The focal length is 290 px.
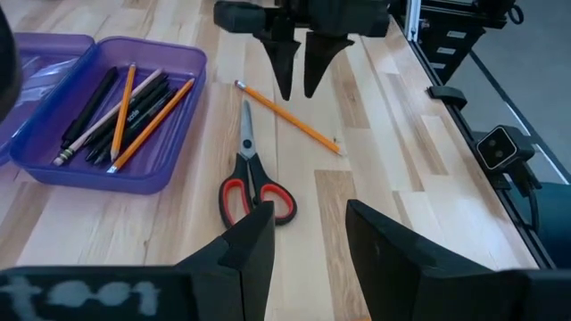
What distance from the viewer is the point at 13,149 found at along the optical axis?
0.850ft

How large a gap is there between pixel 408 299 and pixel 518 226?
0.364 meters

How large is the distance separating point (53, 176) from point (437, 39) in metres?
0.786

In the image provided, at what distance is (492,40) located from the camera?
2684mm

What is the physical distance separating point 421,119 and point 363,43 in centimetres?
20.7

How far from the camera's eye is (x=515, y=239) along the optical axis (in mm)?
322

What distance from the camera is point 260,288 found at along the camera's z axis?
0.247 ft

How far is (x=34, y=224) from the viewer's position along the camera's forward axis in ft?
0.832

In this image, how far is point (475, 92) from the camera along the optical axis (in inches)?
83.29

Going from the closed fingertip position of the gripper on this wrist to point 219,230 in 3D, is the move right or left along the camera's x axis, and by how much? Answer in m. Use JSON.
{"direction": "left", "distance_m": 0.075}

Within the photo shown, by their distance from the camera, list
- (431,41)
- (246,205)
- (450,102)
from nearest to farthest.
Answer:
(246,205)
(450,102)
(431,41)

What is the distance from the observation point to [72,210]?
266 mm

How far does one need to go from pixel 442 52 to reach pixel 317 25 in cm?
60.1

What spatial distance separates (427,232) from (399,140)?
0.135 meters

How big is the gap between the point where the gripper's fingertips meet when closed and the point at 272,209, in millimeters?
19

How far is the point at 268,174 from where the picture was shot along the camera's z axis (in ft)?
1.068

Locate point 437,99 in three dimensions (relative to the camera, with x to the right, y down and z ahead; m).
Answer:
(0.245, -0.104, 0.467)

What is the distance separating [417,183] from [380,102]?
0.146m

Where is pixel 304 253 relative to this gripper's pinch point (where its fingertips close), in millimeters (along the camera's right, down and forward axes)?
(6, 67, 165)

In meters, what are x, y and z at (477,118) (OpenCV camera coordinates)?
(1.280, -0.304, 1.926)

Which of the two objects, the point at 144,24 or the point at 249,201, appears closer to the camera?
the point at 249,201

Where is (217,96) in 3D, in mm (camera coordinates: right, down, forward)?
(-95, -90, 392)

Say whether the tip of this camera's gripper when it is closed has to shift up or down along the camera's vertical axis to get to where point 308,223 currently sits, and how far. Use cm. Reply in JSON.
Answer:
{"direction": "down", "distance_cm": 4.2}

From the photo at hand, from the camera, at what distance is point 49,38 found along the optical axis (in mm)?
378

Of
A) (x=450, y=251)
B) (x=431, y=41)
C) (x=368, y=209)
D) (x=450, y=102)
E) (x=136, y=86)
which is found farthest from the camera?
(x=431, y=41)

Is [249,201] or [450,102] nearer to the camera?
[249,201]

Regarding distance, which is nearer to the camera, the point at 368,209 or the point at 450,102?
the point at 368,209
